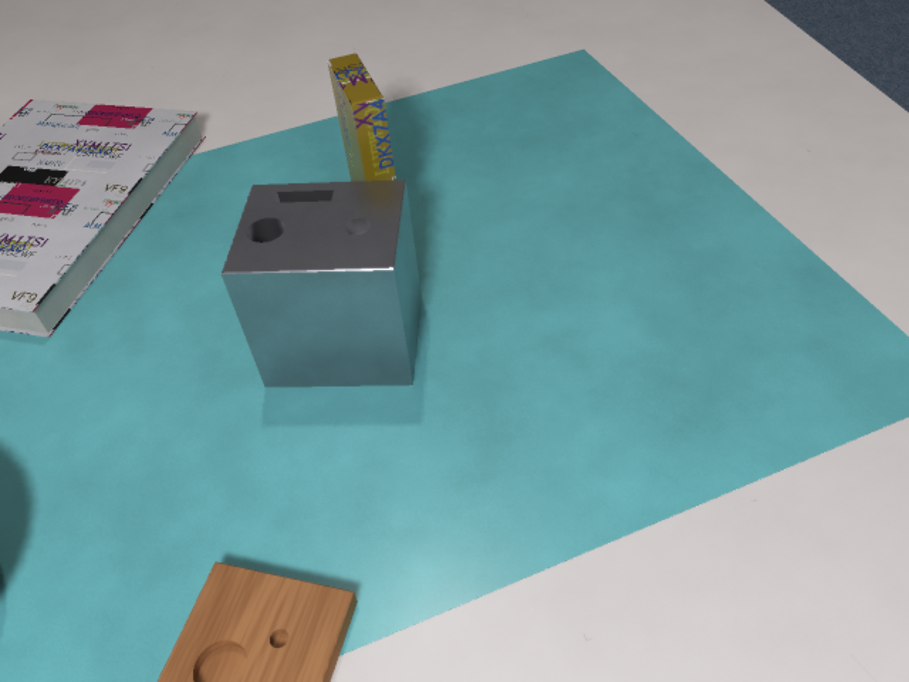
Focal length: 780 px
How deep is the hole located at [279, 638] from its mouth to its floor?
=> About 0.4 centimetres
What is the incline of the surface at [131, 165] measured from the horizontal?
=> About 0 degrees
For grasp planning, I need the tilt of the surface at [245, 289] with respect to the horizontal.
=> About 90 degrees
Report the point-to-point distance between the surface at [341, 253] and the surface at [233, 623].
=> About 15.2 centimetres
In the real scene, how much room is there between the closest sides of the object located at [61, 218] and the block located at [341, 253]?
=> About 11.8 centimetres
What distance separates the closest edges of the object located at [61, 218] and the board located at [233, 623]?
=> About 18.4 centimetres
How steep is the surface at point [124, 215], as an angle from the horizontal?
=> About 88 degrees
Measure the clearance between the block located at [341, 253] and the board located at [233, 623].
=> About 9.7 centimetres
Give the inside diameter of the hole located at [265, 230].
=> About 1.7 centimetres
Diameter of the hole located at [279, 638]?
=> About 0.7 centimetres
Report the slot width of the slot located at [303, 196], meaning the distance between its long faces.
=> About 0.8 centimetres
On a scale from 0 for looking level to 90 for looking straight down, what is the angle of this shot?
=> About 47 degrees
